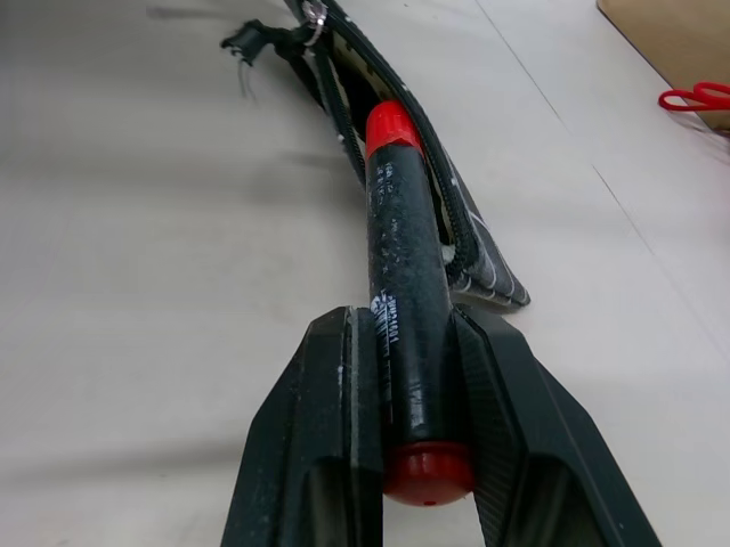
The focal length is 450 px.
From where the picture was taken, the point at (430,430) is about 2.8 in away.
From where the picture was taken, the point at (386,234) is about 4.4 in away.
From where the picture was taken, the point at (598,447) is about 2.4 in away.
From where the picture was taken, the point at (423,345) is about 3.3 in away.
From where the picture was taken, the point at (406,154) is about 5.3 in away.
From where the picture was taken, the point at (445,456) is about 2.8 in away.
